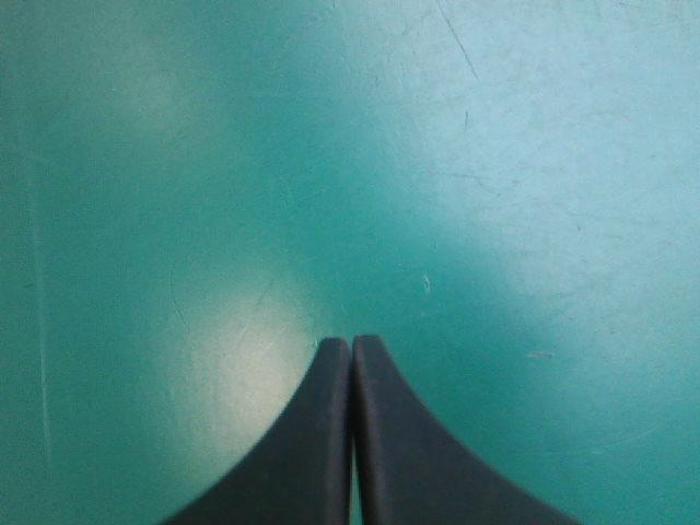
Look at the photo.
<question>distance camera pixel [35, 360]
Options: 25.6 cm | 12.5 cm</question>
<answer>25.6 cm</answer>
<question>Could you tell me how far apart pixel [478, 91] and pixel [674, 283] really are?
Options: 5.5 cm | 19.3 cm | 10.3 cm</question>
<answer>10.3 cm</answer>
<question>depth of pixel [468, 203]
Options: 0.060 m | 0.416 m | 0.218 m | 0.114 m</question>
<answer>0.218 m</answer>
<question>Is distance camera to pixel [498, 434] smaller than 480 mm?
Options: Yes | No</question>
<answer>Yes</answer>
